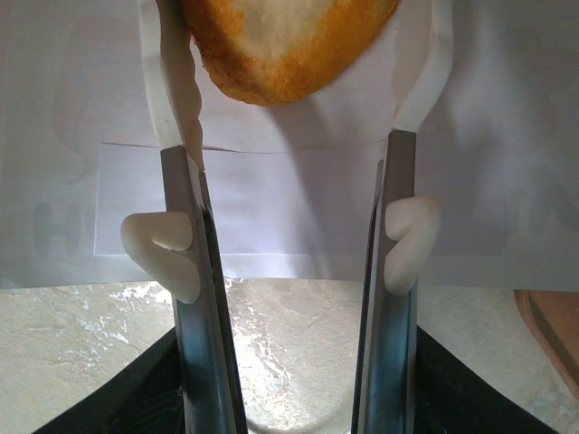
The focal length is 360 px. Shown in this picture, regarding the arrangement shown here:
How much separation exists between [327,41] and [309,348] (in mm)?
128

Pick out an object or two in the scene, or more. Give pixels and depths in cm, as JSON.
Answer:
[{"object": "bun", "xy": [294, 90], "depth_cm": 12.6}]

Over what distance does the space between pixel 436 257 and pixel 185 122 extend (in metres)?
0.117

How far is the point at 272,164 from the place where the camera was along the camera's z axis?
158 millimetres

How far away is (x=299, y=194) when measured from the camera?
15.8 centimetres

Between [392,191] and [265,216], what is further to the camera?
[265,216]

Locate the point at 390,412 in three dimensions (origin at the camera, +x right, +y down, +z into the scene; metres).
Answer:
(0.019, 0.038, 0.068)

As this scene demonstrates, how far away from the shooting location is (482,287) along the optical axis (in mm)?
152

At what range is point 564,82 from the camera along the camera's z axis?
0.467ft

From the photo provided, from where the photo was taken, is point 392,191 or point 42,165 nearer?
point 392,191

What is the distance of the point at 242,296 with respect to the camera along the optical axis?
0.164 metres

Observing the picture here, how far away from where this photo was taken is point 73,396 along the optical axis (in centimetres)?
17.8

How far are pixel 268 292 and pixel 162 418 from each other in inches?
3.68

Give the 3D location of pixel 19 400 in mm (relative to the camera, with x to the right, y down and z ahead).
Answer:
(-139, 96, 181)

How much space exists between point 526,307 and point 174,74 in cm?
15.6

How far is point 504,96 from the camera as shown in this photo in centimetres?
14.5

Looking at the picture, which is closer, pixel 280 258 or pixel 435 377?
pixel 435 377

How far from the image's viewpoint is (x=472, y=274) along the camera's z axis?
5.99 inches
